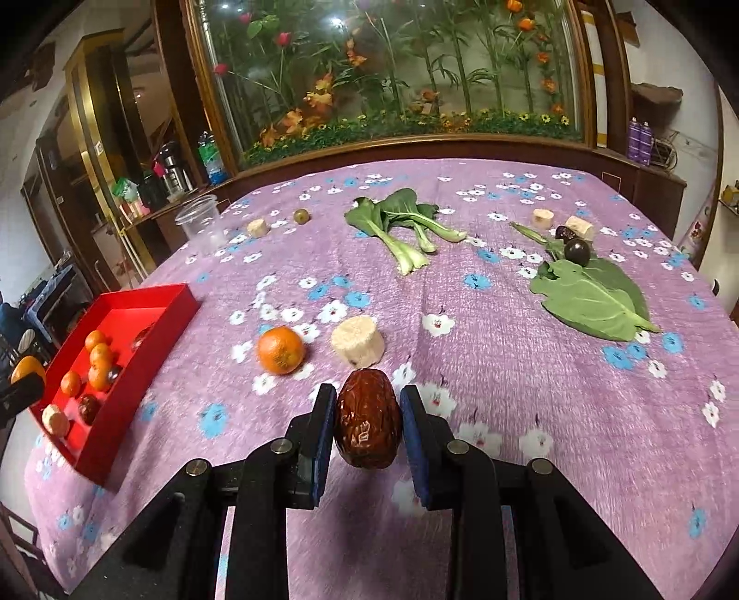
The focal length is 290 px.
Prompt: At what distance from the camera does the small green fruit located at (301, 215) appear (centimeters)? Reply in plain English.
Response: I'd say 39.6 cm.

Prompt: At what distance from the camera does the banana chunk located at (358, 346) appear (centimeters)? Reply in plain English.
Response: I'd say 17.2 cm.

Prompt: At what distance from the camera does the tangerine located at (280, 349) appear (centimeters)? Reply in plain English.
Response: I'd say 18.1 cm.

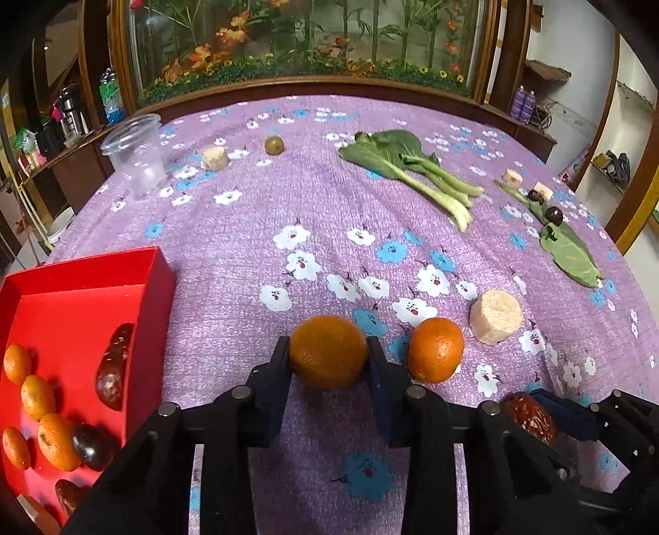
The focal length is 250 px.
Prompt: At what distance from the camera does the pale cylindrical chunk located at (496, 317) appear (centimeters)? Reply in plain English.
Response: I'd say 12.4 cm.

Prompt: At what distance from the camera does the red box located at (161, 280) appear (centimeters)? Reply in plain English.
Response: I'd say 13.2 cm.

Prompt: At what distance from the camera does the orange located at (328, 352) appear (centimeters)? Reply in plain English.
Response: I'd say 9.9 cm.

